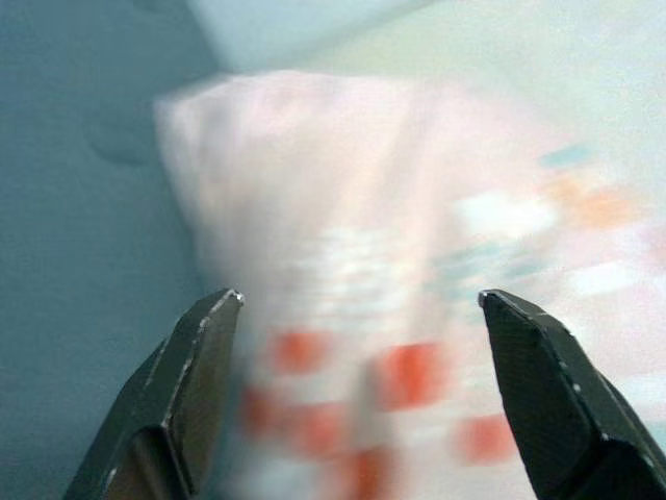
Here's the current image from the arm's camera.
Input: How far is the pillow at (415,260) from where the picture was taken? No need to be exact.
Output: 0.22m or so.
Input: How far is the spot at (556,384) from where the picture was taken? No need to be exact.
Output: 0.08m or so.
Input: How far is the spot at (381,253) from where the picture was taken? No need to be exact.
Output: 0.22m or so.
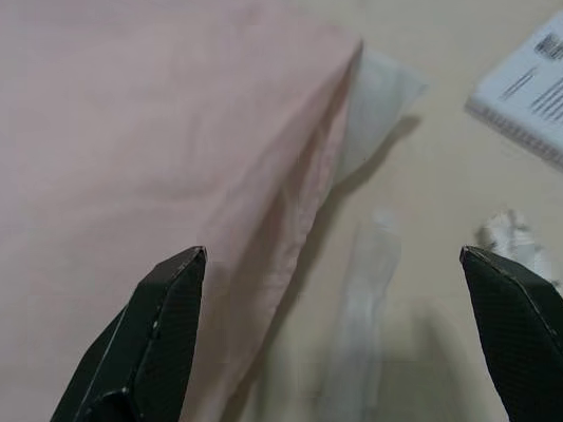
Input: How far is the crumpled white tube at (514,244) from where the picture was taken? No need to be exact.
Output: 0.20m or so.
Input: How far is the spot at (311,162) from where the picture was taken? No need to be exact.
Output: 0.18m or so.
Input: How far is the spot at (496,378) from where the picture was taken? No need to be exact.
Output: 0.09m or so.
